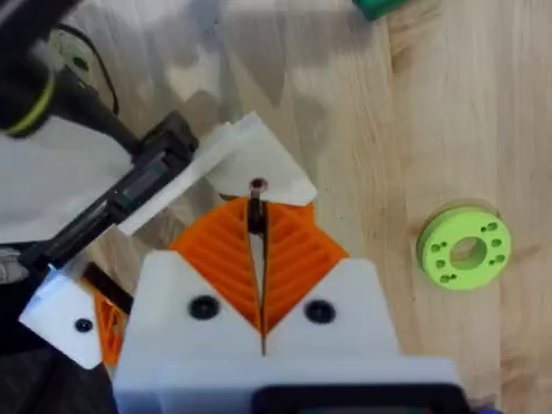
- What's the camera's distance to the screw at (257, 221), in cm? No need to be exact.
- 19 centimeters
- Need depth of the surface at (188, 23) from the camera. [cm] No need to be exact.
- 35 centimeters
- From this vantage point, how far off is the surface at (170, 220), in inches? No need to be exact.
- 16 inches
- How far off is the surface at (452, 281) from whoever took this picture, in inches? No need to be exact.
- 17 inches
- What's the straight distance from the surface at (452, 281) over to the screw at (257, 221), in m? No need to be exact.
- 0.32 meters
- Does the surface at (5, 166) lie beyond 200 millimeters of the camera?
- No
